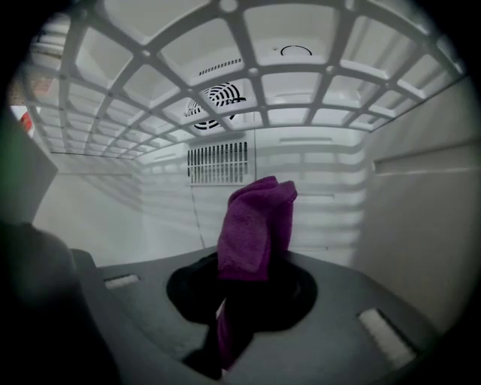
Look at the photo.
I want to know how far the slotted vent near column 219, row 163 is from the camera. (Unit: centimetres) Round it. 13
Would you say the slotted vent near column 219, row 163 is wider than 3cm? Yep.
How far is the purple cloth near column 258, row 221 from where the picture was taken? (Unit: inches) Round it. 3
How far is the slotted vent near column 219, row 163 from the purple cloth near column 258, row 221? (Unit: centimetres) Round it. 8
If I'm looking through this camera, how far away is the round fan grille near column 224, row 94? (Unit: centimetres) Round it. 10
